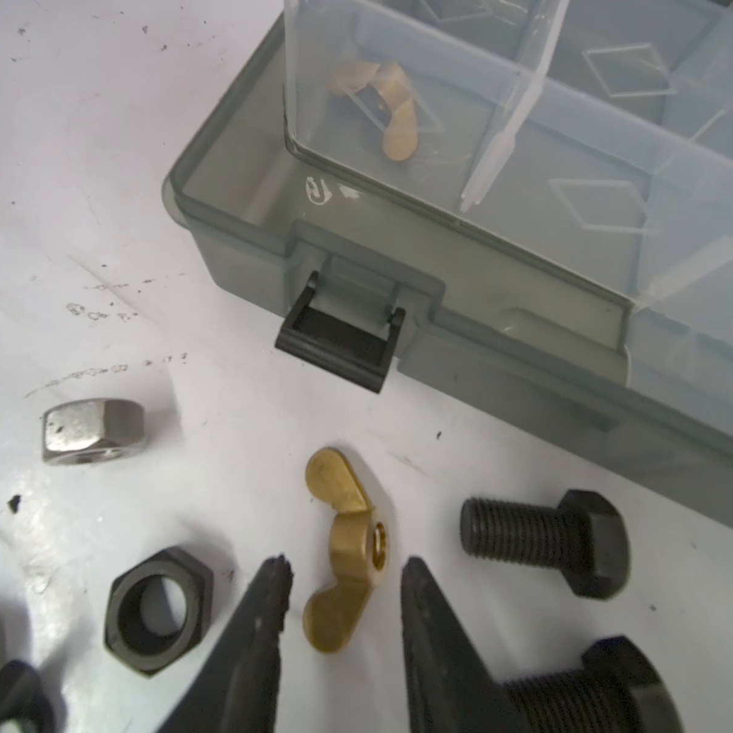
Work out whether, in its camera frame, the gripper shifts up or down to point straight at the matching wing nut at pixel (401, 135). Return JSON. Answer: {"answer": "up"}
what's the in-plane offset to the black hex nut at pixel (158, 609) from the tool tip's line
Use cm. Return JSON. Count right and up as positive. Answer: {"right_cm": -4.8, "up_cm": -2.3}
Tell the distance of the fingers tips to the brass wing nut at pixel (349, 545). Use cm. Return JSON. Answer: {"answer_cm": 1.5}
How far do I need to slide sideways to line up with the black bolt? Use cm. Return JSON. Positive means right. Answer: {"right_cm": 5.9}
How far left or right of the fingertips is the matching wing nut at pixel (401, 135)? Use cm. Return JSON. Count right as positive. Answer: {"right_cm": 2.2}
